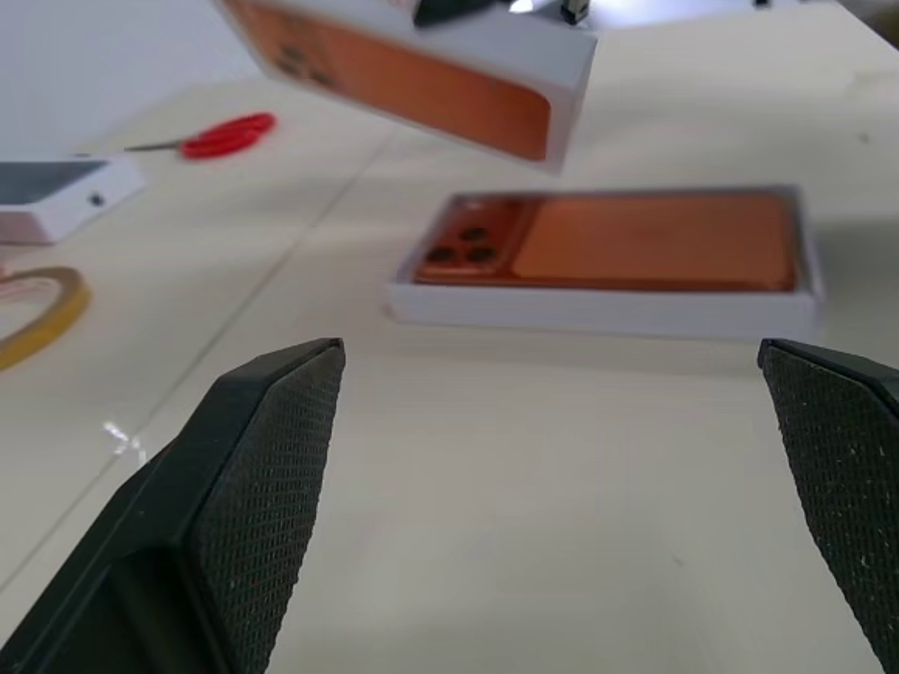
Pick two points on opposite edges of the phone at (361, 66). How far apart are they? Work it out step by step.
Real span ~ 14.6 cm
Endpoints: (238, 24), (547, 131)
Span in pixels = sqrt((547 - 238)**2 + (131 - 24)**2) = 327 px
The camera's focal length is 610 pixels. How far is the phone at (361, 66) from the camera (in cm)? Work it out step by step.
Depth = focal length * real span / span in pixels = 610 * 14.6 / 327 = 27.2 cm
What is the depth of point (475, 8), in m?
0.223
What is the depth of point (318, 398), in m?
0.092
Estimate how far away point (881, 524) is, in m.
0.071
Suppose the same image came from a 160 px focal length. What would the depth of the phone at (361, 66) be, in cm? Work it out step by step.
Depth = focal length * real span / span in pixels = 160 * 14.6 / 327 = 7.1 cm
